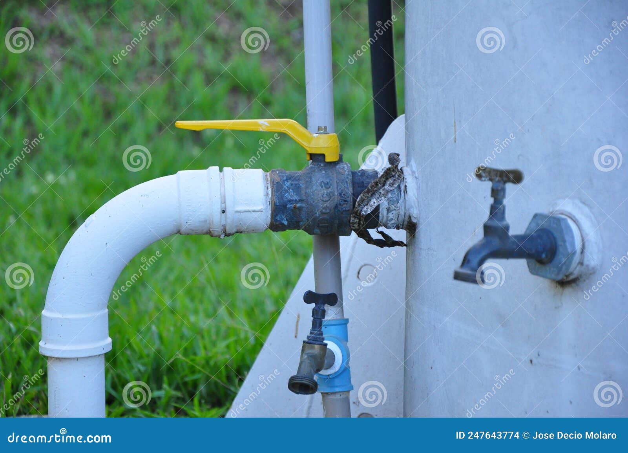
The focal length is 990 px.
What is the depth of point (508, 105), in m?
0.822
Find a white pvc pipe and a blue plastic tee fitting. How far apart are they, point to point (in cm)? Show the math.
White pvc pipe: at (115, 252), depth ≈ 91.3 cm
Blue plastic tee fitting: at (344, 372), depth ≈ 95.9 cm
Gap across the image ≈ 24.3 cm
Depth gap = 95.9 − 91.3 = 4.6 cm
Straight-line distance = √(gap across the image² + depth gap²) = √(24.3² + 4.6²) = 24.7 cm
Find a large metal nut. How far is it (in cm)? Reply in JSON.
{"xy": [562, 247], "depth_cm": 78.2}
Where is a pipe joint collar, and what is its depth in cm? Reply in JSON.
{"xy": [75, 334], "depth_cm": 90.7}
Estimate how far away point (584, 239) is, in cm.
78.0
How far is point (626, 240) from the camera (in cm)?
78.0
